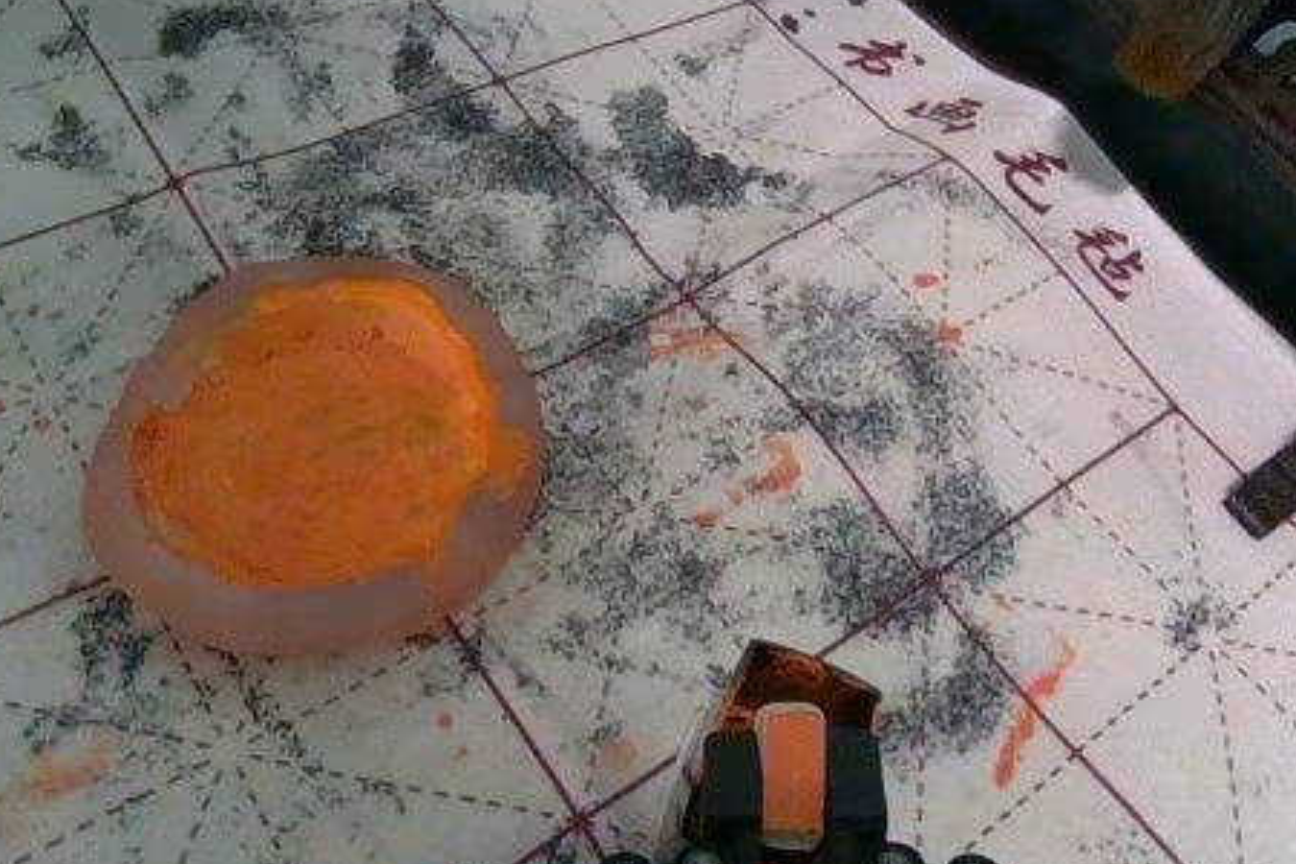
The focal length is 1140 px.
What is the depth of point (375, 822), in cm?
21.8
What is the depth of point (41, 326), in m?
0.27
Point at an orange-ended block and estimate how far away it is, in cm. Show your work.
Location: (793, 764)
Endpoints: (789, 704), (789, 848)
Apparent size = 848 - 704 = 144 px
Physical size ≈ 1.9 cm
Depth = focal length × physical size / apparent size = 1140 × 1.9 / 144 = 15.0 cm
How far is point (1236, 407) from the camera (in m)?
0.32
